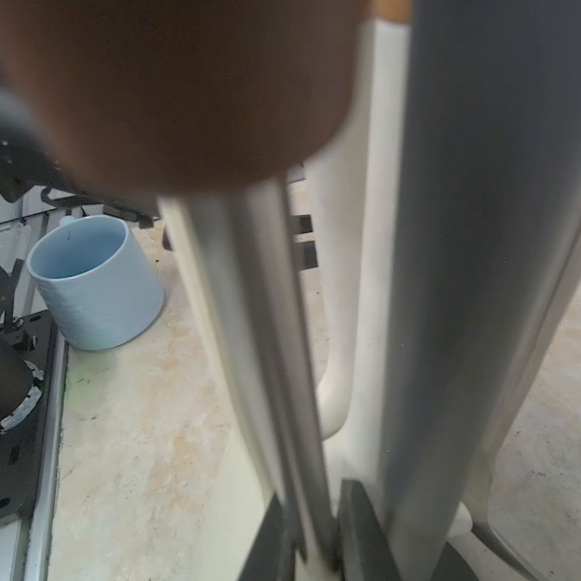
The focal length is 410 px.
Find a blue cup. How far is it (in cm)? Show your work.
Pixel: (115, 303)
Endpoints: (62, 221), (129, 339)
Span in pixels = √((129 - 62)² + (339 - 221)²) = 136 px
Actual span ≈ 12.5 cm
Distance from the camera = focal length × actual span / span in pixels = 410 × 12.5 / 136 = 37.7 cm
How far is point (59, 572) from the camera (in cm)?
26.8
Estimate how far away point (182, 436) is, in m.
0.33
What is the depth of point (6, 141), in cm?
18.9
